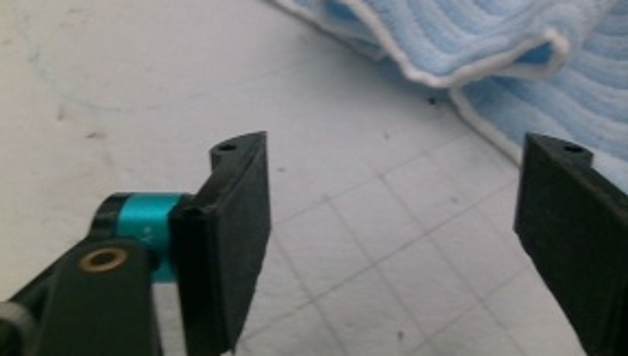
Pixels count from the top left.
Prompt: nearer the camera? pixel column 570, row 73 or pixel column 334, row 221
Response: It looks like pixel column 334, row 221 is nearer.

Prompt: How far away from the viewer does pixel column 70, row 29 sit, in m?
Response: About 0.178 meters from the camera.

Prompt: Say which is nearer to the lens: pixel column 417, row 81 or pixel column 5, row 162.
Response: It's pixel column 5, row 162.

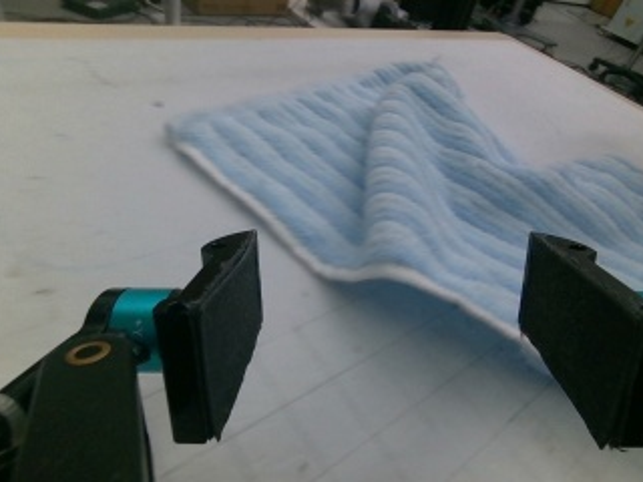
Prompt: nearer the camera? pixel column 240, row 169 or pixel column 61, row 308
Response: It looks like pixel column 61, row 308 is nearer.

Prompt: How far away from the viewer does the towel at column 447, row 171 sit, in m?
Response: About 0.260 meters from the camera.

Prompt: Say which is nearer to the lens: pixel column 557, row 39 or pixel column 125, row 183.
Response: It's pixel column 125, row 183.

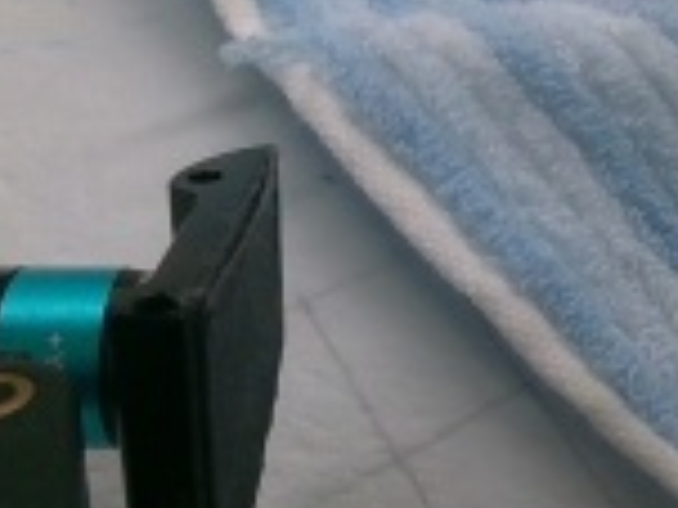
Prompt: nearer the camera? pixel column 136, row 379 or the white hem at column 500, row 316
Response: It looks like pixel column 136, row 379 is nearer.

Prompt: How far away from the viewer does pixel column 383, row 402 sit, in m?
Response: About 0.124 meters from the camera.

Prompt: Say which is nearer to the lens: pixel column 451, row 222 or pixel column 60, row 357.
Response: It's pixel column 60, row 357.

